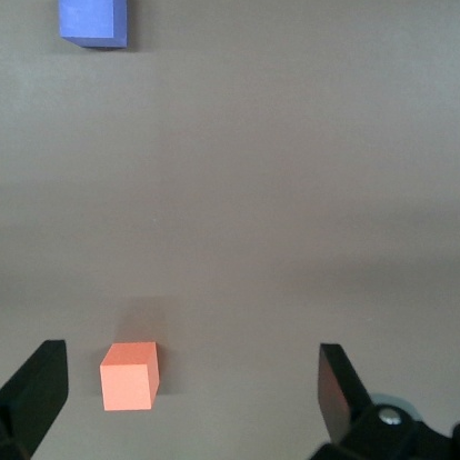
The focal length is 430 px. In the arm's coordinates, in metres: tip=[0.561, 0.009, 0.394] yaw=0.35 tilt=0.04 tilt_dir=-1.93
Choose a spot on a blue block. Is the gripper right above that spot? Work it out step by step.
Blue block: pixel (92, 3)
Where the gripper would land: (221, 196)
Error right in the image ≈ -0.132 m
Error up in the image ≈ 0.221 m
Image right, in the arm's axes = (cos(yaw), sin(yaw)) = (cos(0.35), sin(0.35)) = (0.939, 0.343)
Image up, in the arm's axes = (-sin(yaw), cos(yaw)) = (-0.343, 0.939)
Move = error right · image right + error up · image up = -0.132 · (0.939, 0.343) + 0.221 · (-0.343, 0.939) = (-0.200, 0.162) m
Goal = tip + move = (0.561, 0.009) + (-0.200, 0.162) = (0.361, 0.171) m
Length of the move = √((-0.200)² + 0.162²) = 0.257 m
Lined up (within 0.02 m)? 0.257 ≥ 0.02, so no
